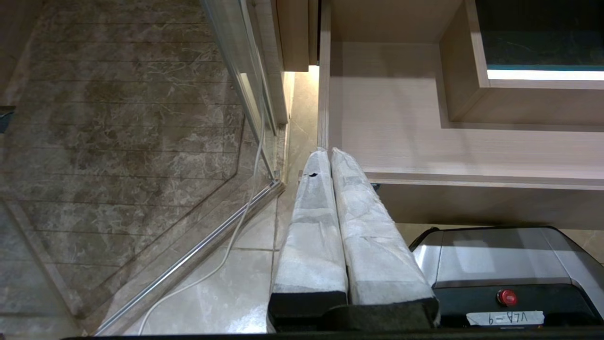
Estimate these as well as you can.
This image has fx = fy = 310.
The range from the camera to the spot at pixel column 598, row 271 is 49.4 cm.
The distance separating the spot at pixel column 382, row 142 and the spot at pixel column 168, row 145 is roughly 56.2 cm.
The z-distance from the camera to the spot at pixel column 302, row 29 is 57.2 cm.
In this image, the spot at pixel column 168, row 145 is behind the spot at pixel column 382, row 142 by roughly 25.4 cm.
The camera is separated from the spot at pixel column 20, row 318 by 68.4 cm.
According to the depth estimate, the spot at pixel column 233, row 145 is 82.5 cm from the camera.
